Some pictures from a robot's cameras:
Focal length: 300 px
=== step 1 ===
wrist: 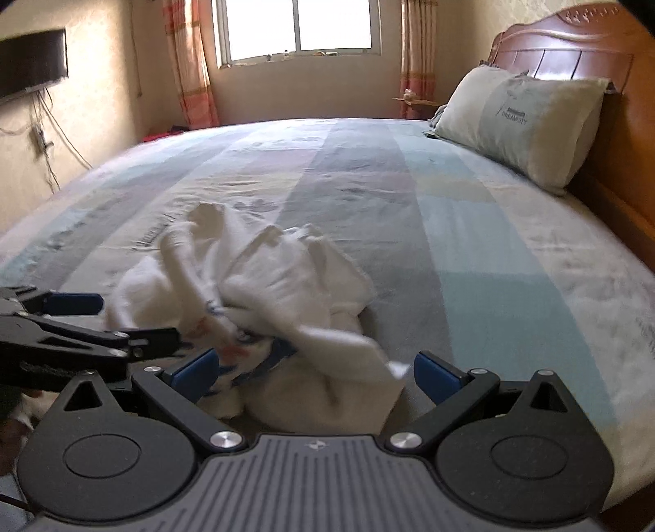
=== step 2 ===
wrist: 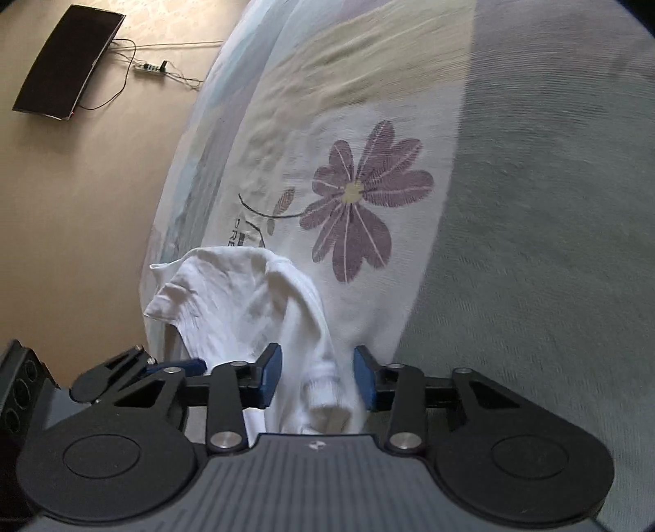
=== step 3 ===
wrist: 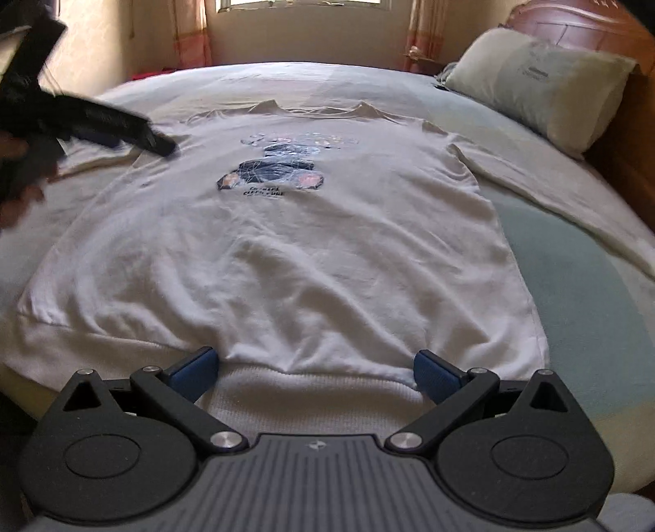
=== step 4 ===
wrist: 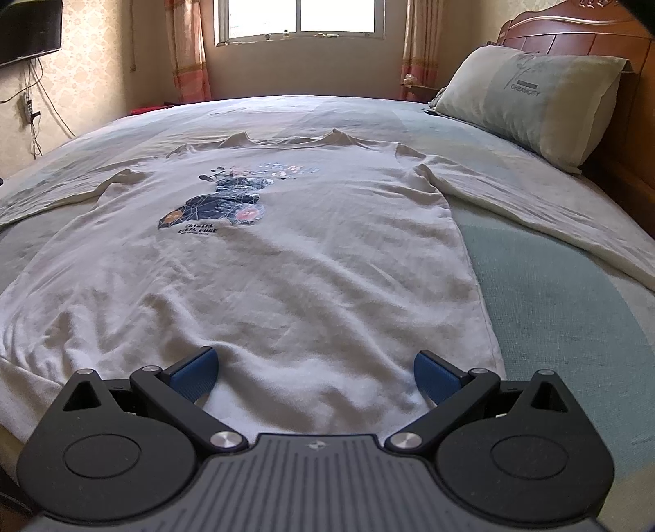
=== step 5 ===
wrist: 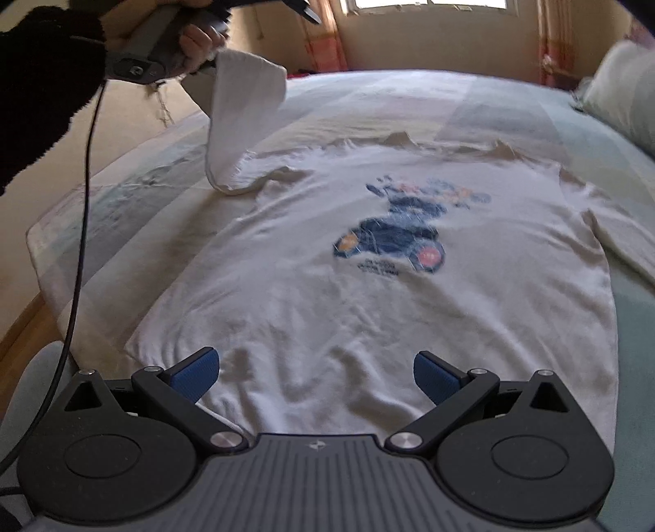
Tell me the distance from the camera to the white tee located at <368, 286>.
Somewhere near 24.9 centimeters.
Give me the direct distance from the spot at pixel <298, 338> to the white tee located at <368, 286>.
approx 7.2 centimeters
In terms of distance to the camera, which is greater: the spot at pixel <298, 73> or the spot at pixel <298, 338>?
Probably the spot at pixel <298, 73>.
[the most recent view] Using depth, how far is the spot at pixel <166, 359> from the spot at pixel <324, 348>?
It's about 13.7 centimeters.
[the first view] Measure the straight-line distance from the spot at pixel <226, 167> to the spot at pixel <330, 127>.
approx 64.1 centimeters
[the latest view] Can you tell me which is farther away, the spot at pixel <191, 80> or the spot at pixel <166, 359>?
Probably the spot at pixel <191, 80>.
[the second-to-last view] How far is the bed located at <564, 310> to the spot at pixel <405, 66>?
The distance is about 245.7 centimeters.
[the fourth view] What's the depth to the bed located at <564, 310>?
Looks like 17.1 centimeters.
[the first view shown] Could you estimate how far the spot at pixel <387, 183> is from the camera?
Looks like 62.0 centimeters.
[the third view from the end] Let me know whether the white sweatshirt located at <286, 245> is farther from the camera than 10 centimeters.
yes
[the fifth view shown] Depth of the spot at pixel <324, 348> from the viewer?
The spot at pixel <324, 348> sits about 21.6 centimeters away.
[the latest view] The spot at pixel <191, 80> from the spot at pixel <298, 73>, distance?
About 263.4 centimeters apart.
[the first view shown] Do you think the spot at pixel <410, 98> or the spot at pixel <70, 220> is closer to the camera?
The closer one is the spot at pixel <70, 220>.
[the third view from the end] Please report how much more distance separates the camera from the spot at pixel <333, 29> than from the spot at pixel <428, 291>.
By about 164.9 centimeters.
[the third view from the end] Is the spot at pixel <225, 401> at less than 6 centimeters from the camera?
no
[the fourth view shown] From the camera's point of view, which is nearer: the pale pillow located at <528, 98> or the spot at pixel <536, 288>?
The spot at pixel <536, 288> is the nearer one.
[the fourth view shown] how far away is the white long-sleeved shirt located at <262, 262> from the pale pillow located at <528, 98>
~77.4 centimeters
